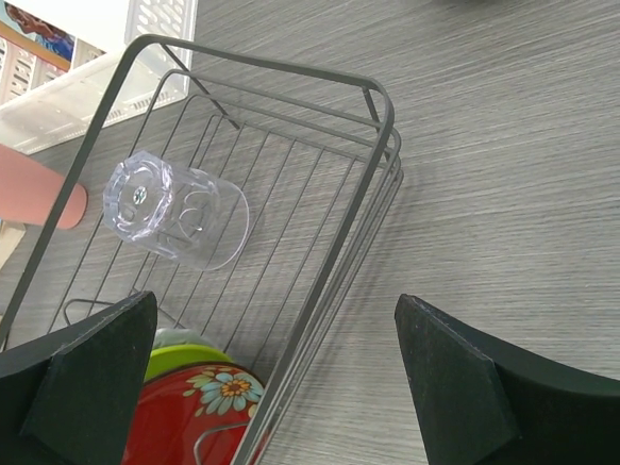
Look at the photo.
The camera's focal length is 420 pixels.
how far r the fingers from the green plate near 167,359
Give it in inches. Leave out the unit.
5.5
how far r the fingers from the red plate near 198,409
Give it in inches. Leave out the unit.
6.3
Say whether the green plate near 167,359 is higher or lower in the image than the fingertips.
lower
